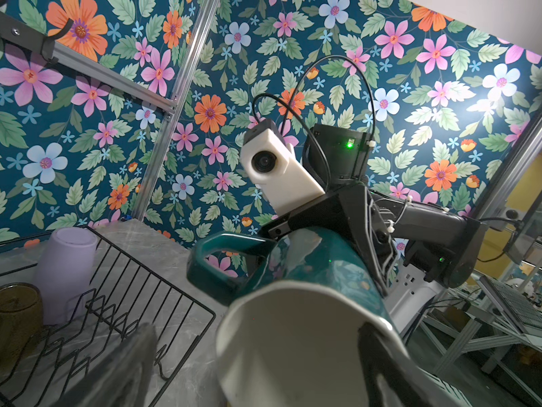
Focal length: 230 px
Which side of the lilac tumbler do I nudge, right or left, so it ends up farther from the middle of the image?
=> Right.
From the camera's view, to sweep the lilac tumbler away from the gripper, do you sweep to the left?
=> Yes.
